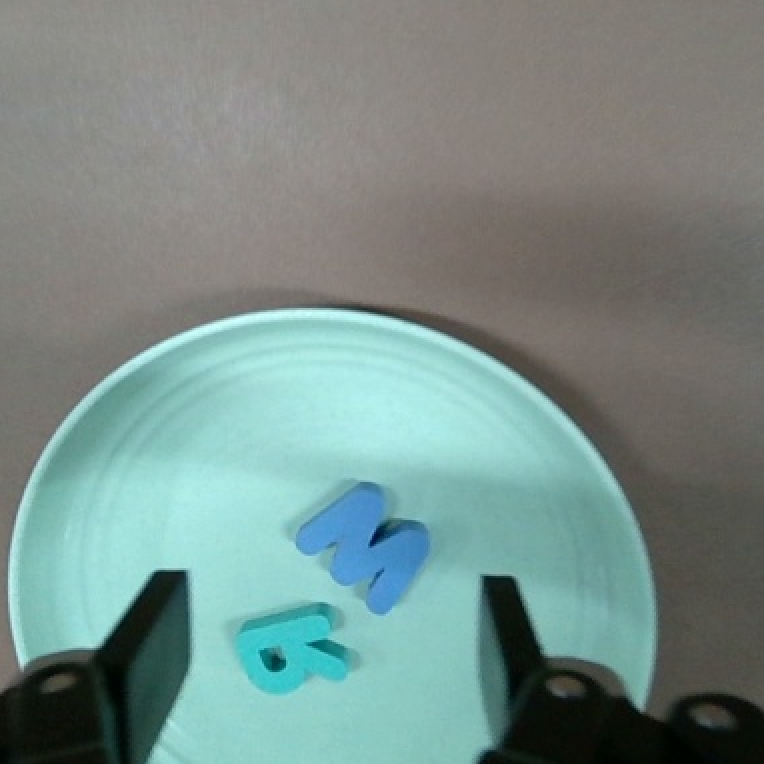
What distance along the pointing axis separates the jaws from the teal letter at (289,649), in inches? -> about 3.5 in
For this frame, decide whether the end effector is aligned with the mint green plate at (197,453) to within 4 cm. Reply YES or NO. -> NO
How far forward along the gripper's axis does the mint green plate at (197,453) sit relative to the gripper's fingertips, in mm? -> about 89 mm
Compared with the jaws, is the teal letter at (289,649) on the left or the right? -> left
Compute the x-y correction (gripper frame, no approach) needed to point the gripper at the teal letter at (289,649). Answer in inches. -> 0.8 in to the left, 1.9 in down
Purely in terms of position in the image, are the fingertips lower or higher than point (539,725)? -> higher
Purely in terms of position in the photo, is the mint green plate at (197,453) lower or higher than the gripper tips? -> higher
